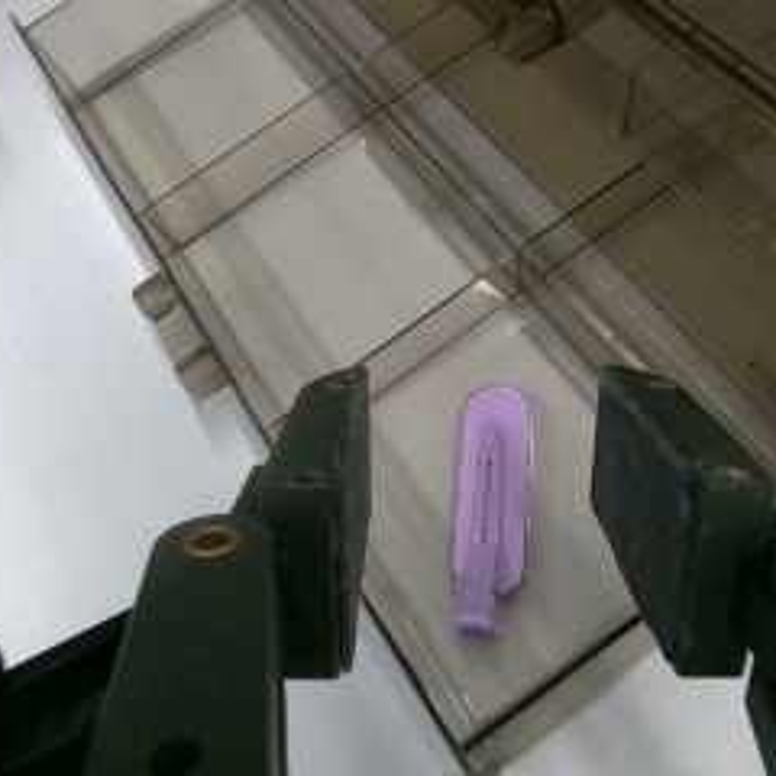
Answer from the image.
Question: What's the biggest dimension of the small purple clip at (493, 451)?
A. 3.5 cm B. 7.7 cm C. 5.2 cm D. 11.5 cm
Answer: C. 5.2 cm

